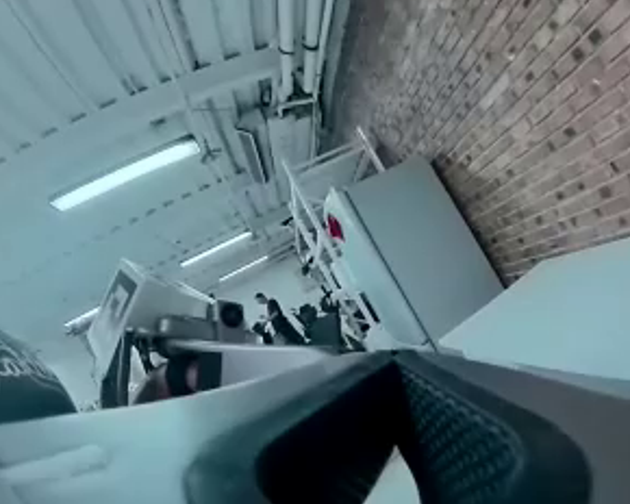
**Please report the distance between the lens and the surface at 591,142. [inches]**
Looks like 29.1 in.

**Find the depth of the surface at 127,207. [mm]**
Maybe 3598 mm.

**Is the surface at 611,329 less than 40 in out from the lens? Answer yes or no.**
yes

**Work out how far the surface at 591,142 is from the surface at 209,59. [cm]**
246.0 cm

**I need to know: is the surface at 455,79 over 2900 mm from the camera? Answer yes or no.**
no

